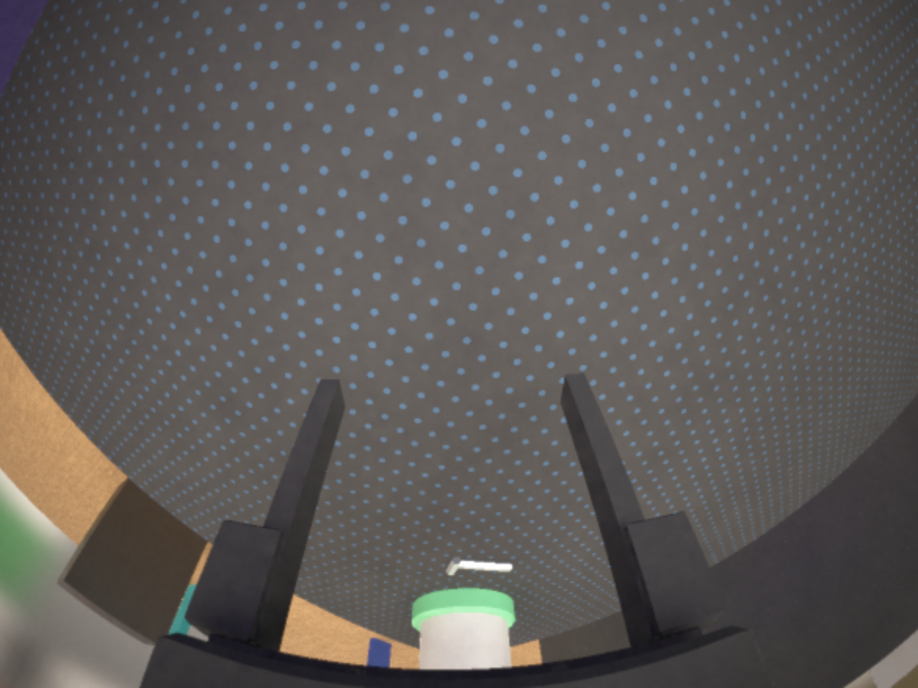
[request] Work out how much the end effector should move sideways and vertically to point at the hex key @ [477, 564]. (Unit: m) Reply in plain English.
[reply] Shift it 0.021 m to the right and 0.182 m down.
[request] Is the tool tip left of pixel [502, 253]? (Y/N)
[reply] Y
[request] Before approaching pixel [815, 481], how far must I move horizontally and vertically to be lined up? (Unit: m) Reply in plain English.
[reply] Roughly 0.353 m to the right and 0.168 m down.
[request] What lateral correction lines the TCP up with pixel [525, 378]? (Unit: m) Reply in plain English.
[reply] Should be 0.034 m to the right.
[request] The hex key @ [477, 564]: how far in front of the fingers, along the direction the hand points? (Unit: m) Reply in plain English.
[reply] Approximately 0.018 m.
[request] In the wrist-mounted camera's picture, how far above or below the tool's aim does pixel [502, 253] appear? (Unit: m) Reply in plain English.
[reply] It's 0.044 m up.
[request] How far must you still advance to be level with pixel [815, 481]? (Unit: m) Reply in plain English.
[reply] 0.024 m or so.
